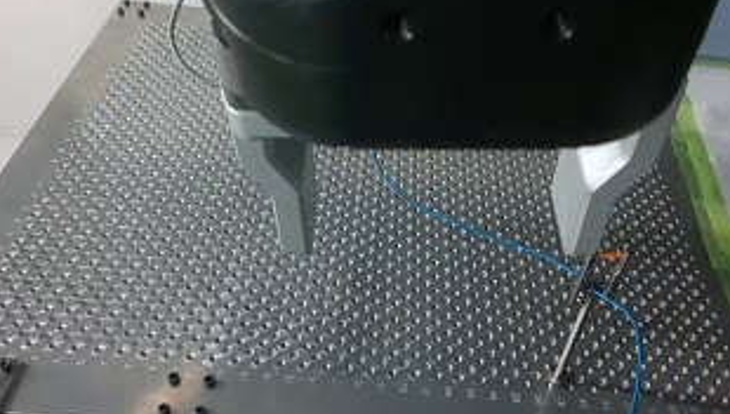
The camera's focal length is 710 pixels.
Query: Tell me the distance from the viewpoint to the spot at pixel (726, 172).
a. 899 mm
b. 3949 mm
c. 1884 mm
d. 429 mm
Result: a. 899 mm
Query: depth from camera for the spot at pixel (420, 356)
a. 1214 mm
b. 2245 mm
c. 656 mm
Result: c. 656 mm
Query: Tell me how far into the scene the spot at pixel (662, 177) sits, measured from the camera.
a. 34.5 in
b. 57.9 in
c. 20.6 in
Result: a. 34.5 in
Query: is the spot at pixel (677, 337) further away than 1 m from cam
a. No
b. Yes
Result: a. No
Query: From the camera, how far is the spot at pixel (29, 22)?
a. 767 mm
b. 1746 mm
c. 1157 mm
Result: b. 1746 mm
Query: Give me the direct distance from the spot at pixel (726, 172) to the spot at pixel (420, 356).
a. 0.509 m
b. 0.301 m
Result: a. 0.509 m
